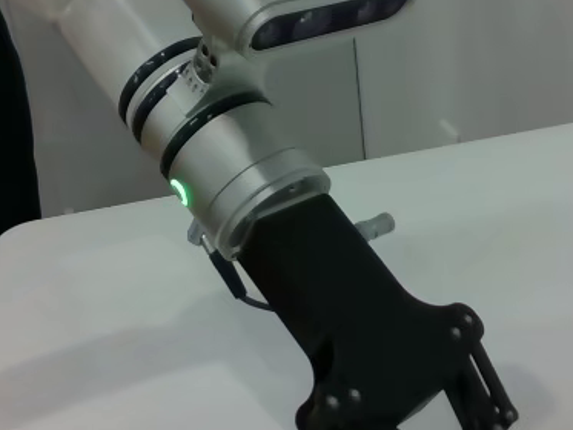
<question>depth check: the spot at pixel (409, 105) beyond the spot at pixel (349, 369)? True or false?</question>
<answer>True.</answer>
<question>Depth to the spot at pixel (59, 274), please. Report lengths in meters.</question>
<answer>0.65 metres.</answer>
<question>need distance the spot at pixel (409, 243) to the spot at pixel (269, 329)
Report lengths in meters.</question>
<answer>0.13 metres.</answer>
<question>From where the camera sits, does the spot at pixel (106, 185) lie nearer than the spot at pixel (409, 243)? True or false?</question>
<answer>False.</answer>
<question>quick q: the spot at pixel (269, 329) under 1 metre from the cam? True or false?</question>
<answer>True.</answer>
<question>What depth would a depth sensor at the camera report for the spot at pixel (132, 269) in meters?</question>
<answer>0.65 metres.</answer>
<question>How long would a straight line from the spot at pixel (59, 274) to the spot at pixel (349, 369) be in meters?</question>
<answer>0.34 metres.</answer>
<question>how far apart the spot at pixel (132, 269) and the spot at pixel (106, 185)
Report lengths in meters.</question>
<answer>1.44 metres.</answer>
